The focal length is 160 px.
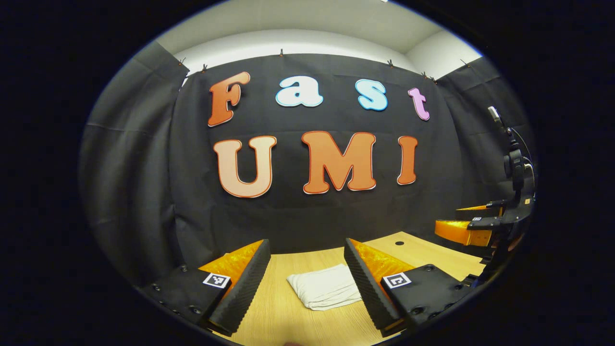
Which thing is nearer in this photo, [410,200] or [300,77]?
[300,77]

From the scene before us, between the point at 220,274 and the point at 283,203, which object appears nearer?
the point at 220,274

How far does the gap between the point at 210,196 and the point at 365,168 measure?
0.634 metres

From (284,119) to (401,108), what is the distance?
55.2cm

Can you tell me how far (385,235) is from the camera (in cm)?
65.0

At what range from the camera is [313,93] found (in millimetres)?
517

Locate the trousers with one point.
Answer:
[325,287]

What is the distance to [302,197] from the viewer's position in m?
0.567

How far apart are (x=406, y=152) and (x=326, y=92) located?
45.6 centimetres

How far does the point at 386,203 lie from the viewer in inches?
24.35

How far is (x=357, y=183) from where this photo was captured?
57.6 cm

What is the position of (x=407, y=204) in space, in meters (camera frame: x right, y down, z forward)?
(0.504, 0.167, 0.644)

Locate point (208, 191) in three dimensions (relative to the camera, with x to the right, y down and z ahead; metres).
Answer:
(-0.400, 0.072, 0.527)

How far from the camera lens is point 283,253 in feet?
1.926

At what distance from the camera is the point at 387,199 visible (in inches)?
24.22

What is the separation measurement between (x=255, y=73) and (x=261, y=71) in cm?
2.4

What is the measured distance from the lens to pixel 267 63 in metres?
0.480

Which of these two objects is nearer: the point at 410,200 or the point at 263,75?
the point at 263,75
